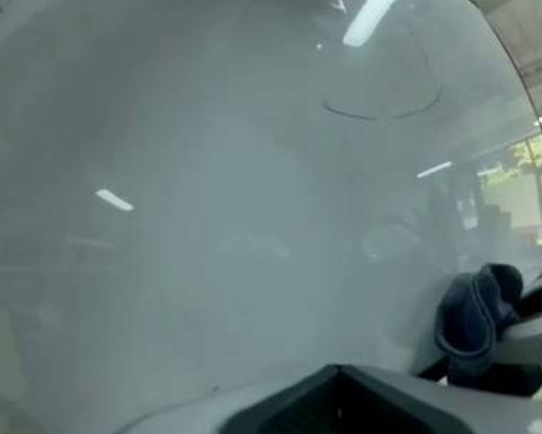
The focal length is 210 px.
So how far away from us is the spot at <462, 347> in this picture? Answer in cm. 8.1 cm, roughly.
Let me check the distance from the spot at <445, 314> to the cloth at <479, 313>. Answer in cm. I'd say 2.3 cm.
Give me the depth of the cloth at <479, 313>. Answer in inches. The depth is 3.1 in.
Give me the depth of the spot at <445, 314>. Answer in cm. It's roughly 9.8 cm from the lens.
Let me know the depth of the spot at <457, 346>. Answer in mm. 85 mm, roughly.
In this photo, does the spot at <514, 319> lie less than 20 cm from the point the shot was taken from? Yes.
